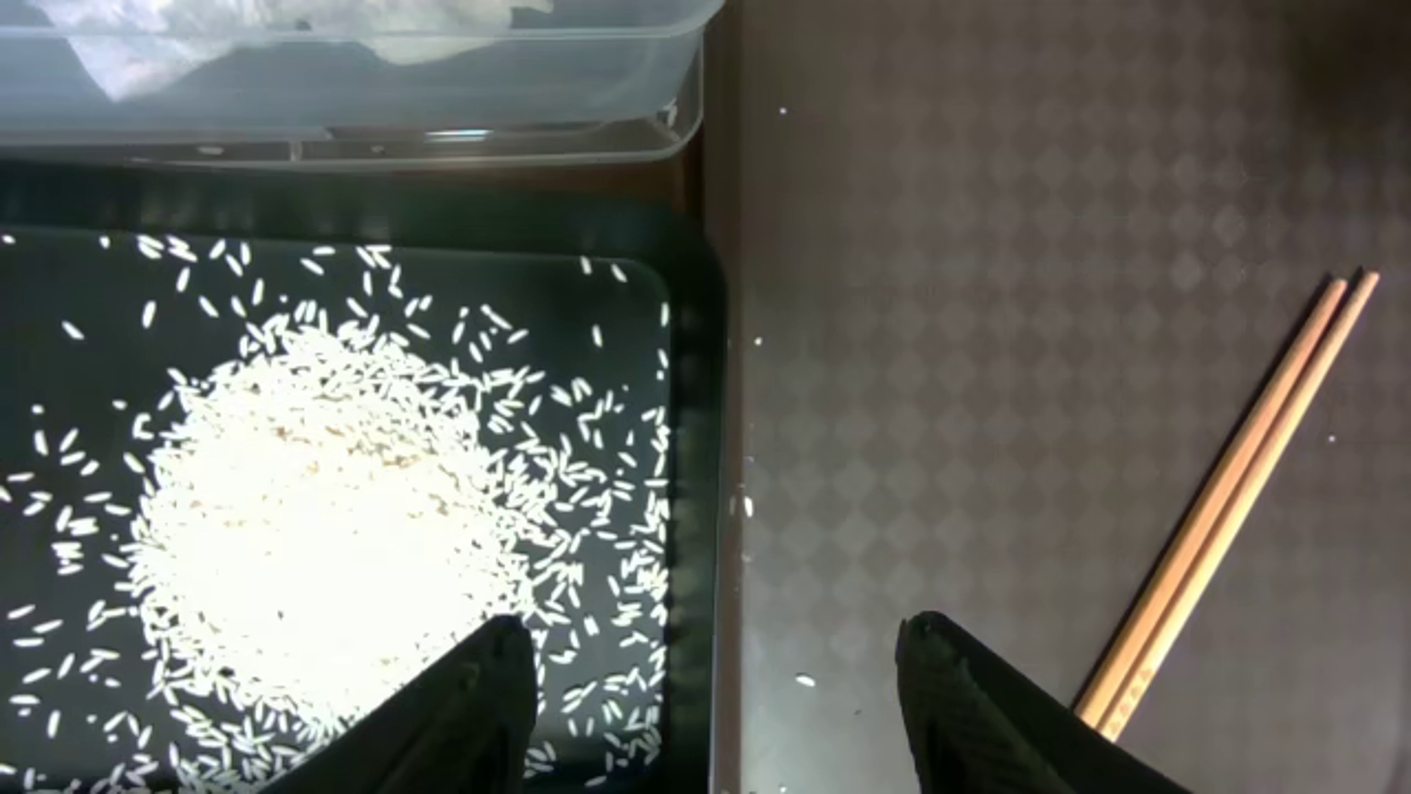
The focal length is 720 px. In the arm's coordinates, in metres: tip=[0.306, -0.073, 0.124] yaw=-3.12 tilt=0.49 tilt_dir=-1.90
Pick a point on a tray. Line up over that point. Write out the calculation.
Tray: pixel (693, 508)
Spot straight below the gripper: (632, 505)
Gap right in the image ~ 0.019 m
Gap up in the image ~ 0.000 m
Image right, in the arm's axes = (cos(yaw), sin(yaw)) = (cos(-3.12), sin(-3.12)) = (-1.000, -0.022)
Image up, in the arm's axes = (-sin(yaw), cos(yaw)) = (0.022, -1.000)
Move = gap right * image right + gap up * image up = 0.019 * (-1.000, -0.022) + 0.000 * (0.022, -1.000) = (-0.019, 0.000) m
Target = tip + move = (0.306, -0.073) + (-0.019, 0.000) = (0.287, -0.073) m
Distance to move = sqrt((-0.019)**2 + 0.000**2) = 0.019 m
Lined up before the move (within 0.02 m)? 0.019 < 0.02, so yes
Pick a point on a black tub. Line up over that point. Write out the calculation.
Black tub: pixel (688, 442)
Spot straight below the gripper: (632, 505)
Gap right in the image ~ 0.017 m
Gap up in the image ~ 0.020 m
Image right, in the arm's axes = (cos(yaw), sin(yaw)) = (cos(-3.12), sin(-3.12)) = (-1.000, -0.022)
Image up, in the arm's axes = (-sin(yaw), cos(yaw)) = (0.022, -1.000)
Move = gap right * image right + gap up * image up = 0.017 * (-1.000, -0.022) + 0.020 * (0.022, -1.000) = (-0.017, -0.020) m
Target = tip + move = (0.306, -0.073) + (-0.017, -0.020) = (0.289, -0.093) m
Distance to move = sqrt((-0.017)**2 + (-0.020)**2) = 0.026 m
Lined up before the move (within 0.02 m)? 0.026 >= 0.02, so no
